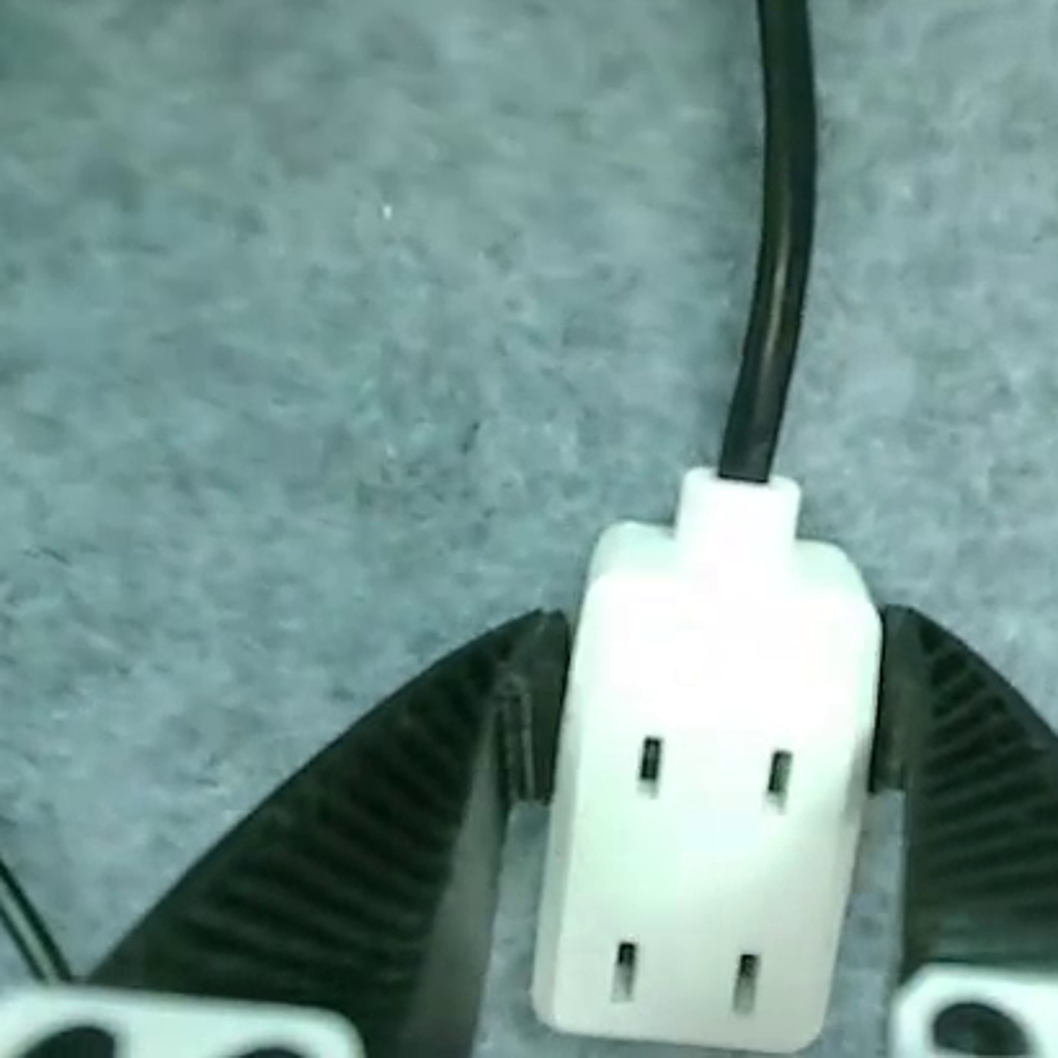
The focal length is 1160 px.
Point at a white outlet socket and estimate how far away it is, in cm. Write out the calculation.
Position in the image: (705, 850)
Opposite edges: (560, 741), (868, 779)
Span in pixels = √((868 - 560)² + (779 - 741)²) = 310 px
Physical span ≈ 2.9 cm
Depth = focal length · physical span / span in pixels = 1160 · 2.9 / 310 = 10.9 cm
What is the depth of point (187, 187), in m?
0.105
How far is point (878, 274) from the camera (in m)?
0.107
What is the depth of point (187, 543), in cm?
11.5
